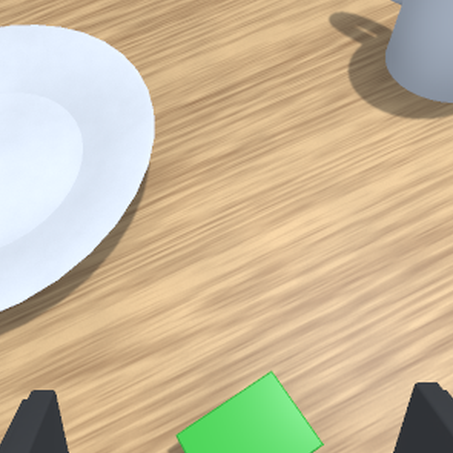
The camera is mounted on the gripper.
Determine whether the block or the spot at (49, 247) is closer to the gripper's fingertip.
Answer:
the block
